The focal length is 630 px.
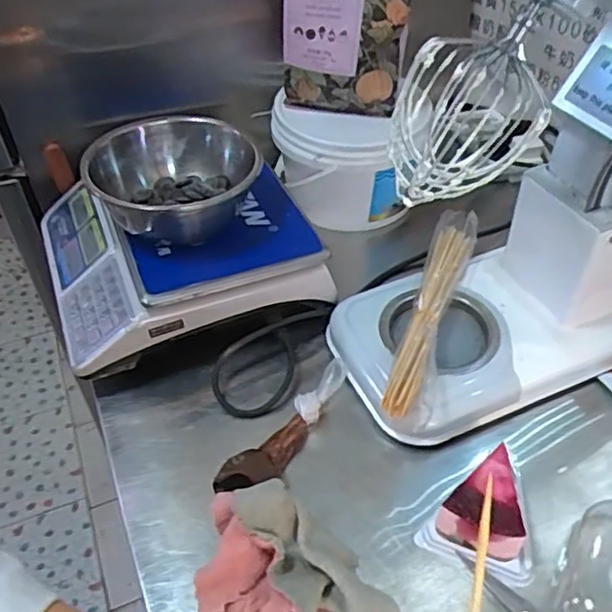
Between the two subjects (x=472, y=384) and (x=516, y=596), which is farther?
(x=472, y=384)

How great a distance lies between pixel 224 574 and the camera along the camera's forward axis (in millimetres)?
556

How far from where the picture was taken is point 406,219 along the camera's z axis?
980mm

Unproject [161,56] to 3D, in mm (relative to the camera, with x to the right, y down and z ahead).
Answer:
(-242, -418, 1052)

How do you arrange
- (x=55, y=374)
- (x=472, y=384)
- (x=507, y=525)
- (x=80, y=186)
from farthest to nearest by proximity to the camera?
(x=55, y=374), (x=80, y=186), (x=472, y=384), (x=507, y=525)

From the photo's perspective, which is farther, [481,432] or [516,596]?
[481,432]

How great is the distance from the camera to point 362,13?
80.0 cm

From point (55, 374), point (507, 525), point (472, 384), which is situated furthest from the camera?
point (55, 374)

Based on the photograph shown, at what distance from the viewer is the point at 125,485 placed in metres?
0.660

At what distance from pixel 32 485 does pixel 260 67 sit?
3.659 ft

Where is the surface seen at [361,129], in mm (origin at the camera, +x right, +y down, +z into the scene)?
(77, -244, 866)

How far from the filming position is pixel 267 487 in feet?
1.924

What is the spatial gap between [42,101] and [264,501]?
2.872ft

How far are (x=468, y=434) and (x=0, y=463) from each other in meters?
1.278

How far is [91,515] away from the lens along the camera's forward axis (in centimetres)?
144.9

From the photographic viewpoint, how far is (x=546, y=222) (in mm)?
734

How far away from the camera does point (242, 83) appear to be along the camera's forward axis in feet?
3.312

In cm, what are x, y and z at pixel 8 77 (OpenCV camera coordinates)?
(-54.1, -41.7, 114.1)

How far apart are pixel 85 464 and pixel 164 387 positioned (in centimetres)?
91.2

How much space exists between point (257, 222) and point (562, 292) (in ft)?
1.246

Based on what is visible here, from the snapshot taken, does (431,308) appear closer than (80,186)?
Yes

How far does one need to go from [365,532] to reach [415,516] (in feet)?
0.171

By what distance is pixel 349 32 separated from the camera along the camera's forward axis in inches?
32.22
